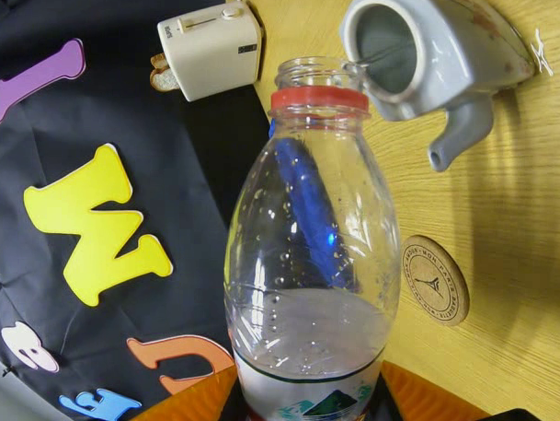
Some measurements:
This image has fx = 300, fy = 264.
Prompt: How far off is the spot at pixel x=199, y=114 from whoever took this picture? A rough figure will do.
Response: 0.57 m

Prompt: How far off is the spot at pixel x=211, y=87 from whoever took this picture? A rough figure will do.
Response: 0.46 m

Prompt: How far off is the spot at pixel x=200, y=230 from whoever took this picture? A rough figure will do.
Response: 0.58 m

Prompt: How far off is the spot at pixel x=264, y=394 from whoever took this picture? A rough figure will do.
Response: 0.09 m

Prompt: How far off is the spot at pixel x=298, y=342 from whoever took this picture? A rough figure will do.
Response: 0.08 m

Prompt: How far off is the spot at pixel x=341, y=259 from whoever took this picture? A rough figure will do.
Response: 0.08 m

